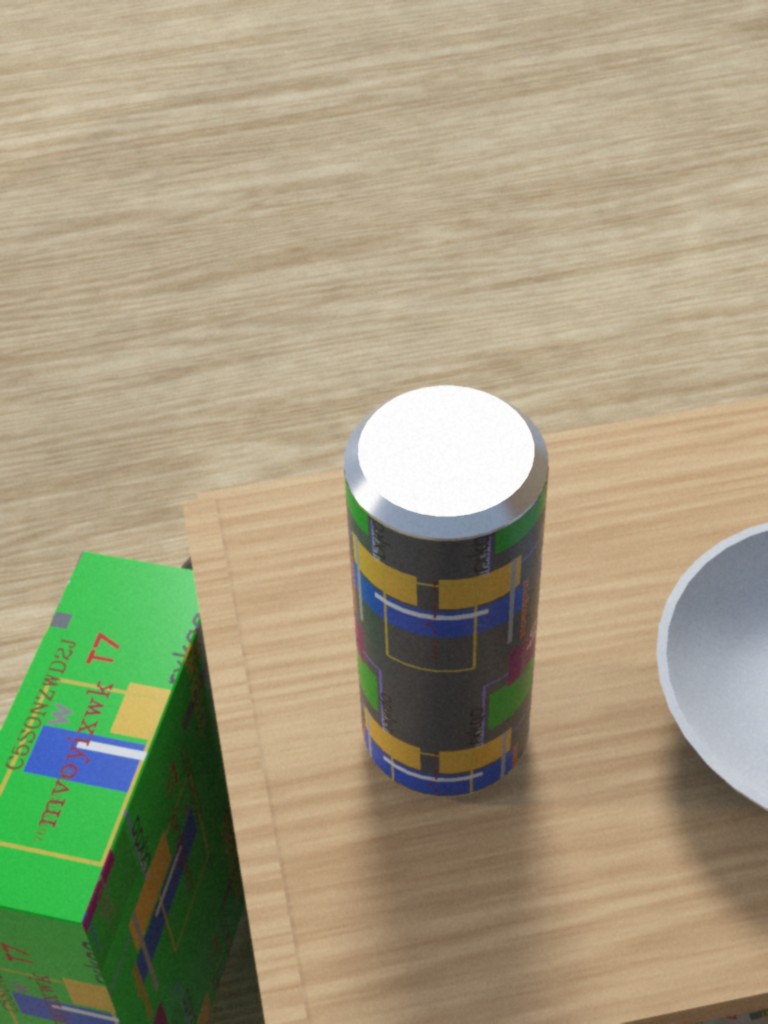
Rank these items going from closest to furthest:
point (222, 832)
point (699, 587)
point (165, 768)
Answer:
point (699, 587) < point (165, 768) < point (222, 832)

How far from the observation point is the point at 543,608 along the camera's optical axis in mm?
546

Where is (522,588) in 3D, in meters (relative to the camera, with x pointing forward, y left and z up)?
(0.430, -0.037, -0.020)

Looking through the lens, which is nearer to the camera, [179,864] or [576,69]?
[179,864]

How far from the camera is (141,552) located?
173.9 cm

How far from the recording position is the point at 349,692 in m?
0.53

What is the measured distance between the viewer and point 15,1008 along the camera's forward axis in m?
0.63

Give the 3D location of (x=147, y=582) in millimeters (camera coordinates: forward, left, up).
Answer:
(649, 95, -28)

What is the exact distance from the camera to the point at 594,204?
2095 mm

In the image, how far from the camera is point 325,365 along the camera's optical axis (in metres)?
1.92

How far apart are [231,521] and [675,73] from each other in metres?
1.87

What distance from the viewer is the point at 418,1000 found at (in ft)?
1.50

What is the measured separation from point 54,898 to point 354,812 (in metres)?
0.13

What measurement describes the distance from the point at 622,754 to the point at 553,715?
26 millimetres

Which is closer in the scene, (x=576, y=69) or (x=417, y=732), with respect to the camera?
(x=417, y=732)

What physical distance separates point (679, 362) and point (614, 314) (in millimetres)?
109

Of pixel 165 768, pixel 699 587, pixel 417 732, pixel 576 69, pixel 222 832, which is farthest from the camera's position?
pixel 576 69

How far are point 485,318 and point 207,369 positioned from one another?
343 millimetres

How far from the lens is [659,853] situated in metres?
0.49

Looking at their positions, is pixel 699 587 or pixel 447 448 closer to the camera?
pixel 447 448

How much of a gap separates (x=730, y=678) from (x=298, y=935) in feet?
0.53

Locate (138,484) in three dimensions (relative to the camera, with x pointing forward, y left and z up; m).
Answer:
(1.803, 0.275, 0.031)

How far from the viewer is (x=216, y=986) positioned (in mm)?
767
